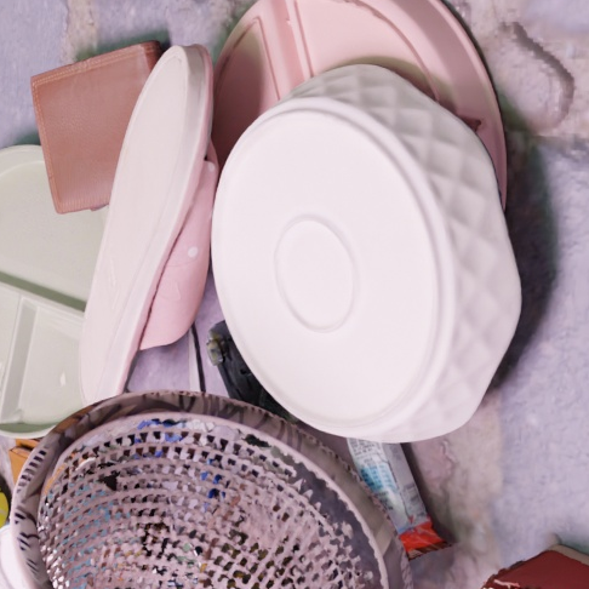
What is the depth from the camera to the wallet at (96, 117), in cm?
77.7
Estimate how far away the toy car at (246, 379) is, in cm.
73.6
